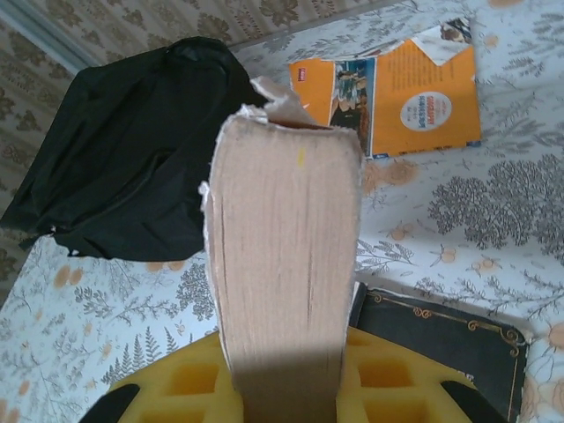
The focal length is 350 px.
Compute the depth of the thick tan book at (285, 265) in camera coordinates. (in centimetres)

5.5 centimeters.

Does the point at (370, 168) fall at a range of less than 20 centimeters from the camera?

no

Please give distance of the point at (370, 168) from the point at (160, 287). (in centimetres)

Looks like 29.9 centimeters.

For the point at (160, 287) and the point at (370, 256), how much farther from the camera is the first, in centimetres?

Approximately 11.5 centimeters.

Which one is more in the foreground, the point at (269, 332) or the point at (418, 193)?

That's the point at (269, 332).

